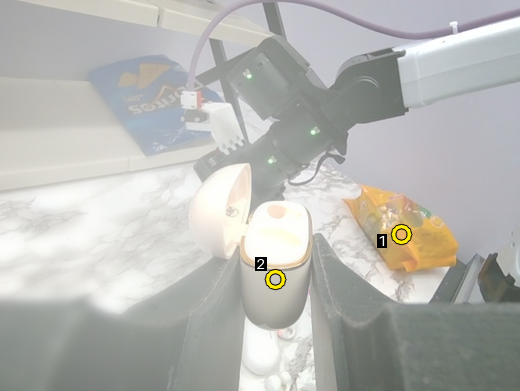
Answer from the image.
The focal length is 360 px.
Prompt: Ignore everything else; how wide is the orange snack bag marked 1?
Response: About 11.3 cm, judging by the image.

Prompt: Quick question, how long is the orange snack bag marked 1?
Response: Roughly 16.9 cm.

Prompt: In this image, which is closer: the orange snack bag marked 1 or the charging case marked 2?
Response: the charging case

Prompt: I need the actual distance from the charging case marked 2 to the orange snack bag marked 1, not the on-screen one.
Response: About 52.7 cm, straight-line.

